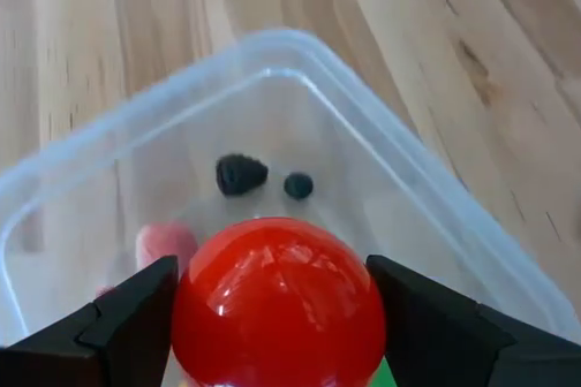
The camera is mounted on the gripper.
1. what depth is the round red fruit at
83mm.
